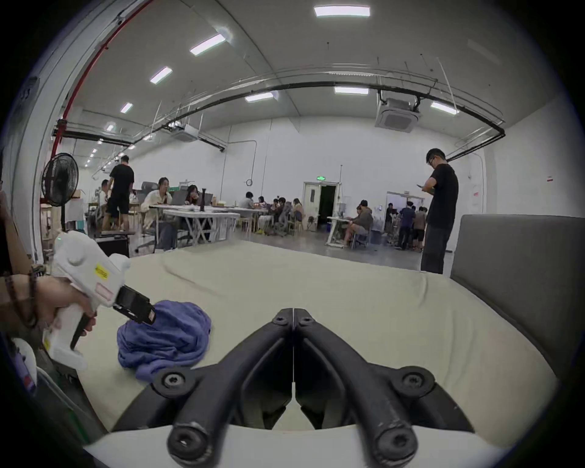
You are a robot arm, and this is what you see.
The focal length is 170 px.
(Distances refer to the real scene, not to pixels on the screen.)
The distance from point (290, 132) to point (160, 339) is 335.1 inches.
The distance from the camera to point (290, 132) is 282.3 inches.
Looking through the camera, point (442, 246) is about 48.4 inches away.
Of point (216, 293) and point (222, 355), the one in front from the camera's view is point (222, 355).
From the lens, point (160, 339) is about 9.9 inches away.
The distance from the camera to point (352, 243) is 173.7 inches.
